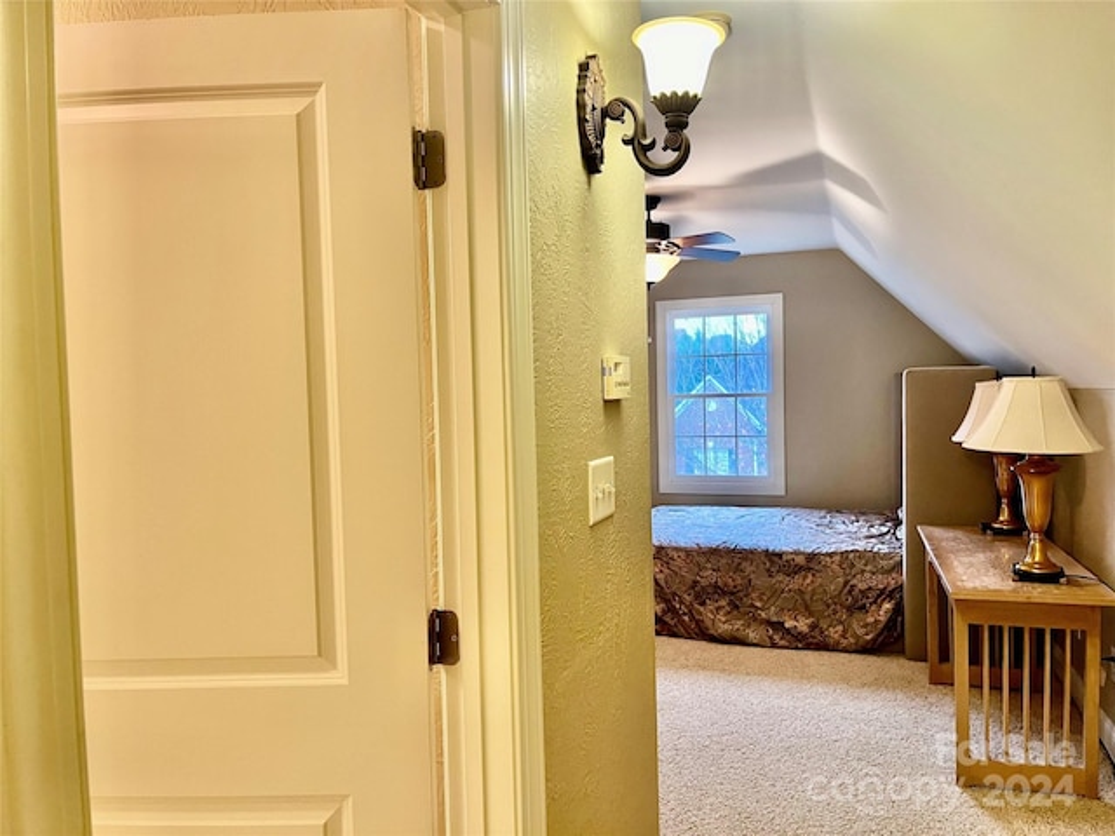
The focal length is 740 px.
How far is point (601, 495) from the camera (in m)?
1.501
